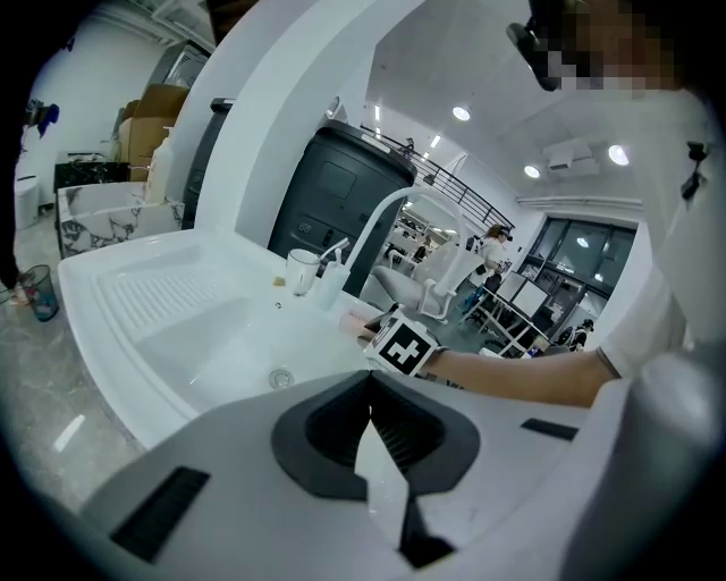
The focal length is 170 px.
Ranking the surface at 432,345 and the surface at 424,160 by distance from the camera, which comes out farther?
the surface at 424,160
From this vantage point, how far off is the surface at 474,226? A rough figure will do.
5.4 metres
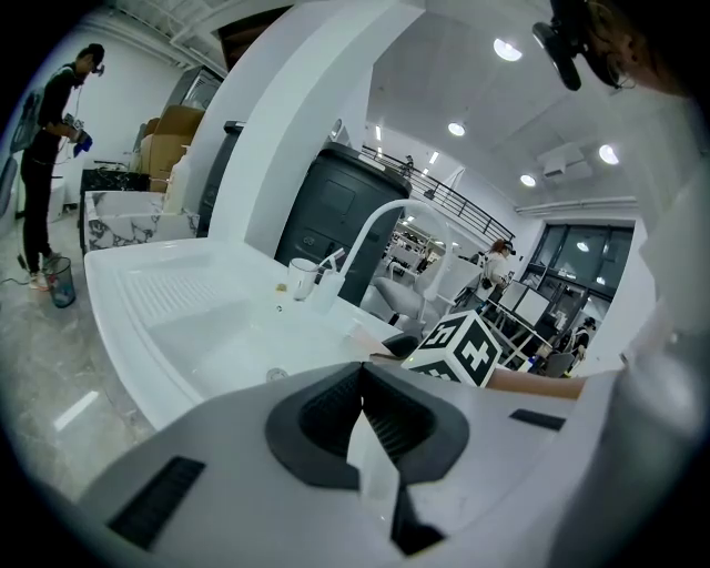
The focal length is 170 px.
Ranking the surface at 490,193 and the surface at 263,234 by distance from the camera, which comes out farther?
the surface at 490,193
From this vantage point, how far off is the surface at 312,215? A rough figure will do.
0.8 metres
